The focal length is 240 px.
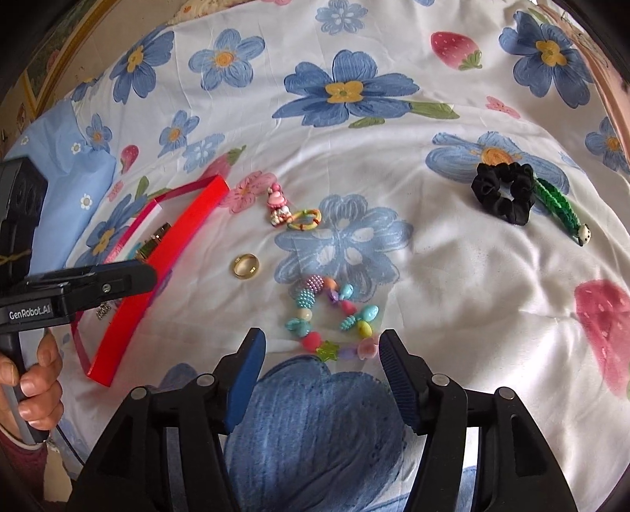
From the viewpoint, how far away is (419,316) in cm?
13.4

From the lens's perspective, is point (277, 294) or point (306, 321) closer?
point (306, 321)

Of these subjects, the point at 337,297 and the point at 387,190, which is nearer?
the point at 337,297

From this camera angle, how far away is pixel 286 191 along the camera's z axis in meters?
0.25

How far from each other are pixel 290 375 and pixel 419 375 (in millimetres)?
77

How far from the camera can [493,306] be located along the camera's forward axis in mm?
120

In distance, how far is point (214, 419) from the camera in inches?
2.40

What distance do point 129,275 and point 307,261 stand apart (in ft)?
0.42

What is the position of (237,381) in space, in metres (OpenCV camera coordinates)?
(-0.030, 0.040, 0.077)

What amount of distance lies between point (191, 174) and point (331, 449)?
0.50m

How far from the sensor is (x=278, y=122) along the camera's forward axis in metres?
0.38

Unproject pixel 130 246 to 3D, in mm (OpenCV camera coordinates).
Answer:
(-337, -42, 335)

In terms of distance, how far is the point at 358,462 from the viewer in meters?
0.08

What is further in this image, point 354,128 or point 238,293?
point 354,128

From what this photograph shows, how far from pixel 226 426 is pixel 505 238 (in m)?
0.20

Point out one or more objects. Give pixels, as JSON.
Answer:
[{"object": "blue pillow", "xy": [67, 157]}, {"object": "green clip", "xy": [556, 202]}, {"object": "small coloured ring", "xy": [304, 226]}, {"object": "gold ring", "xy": [245, 265]}, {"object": "bead bracelet", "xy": [330, 319]}, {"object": "red-rimmed tray", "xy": [160, 269]}]

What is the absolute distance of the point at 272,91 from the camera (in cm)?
42.1

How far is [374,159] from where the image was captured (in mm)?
236
